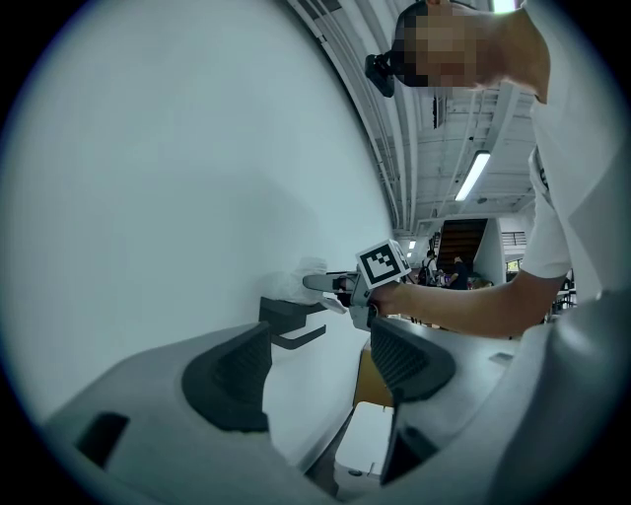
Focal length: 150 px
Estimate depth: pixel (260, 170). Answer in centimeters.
30.0
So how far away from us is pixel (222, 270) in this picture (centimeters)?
22.9
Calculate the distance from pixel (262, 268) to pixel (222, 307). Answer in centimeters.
11.1
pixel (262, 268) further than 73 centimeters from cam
no
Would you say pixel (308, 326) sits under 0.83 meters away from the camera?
yes
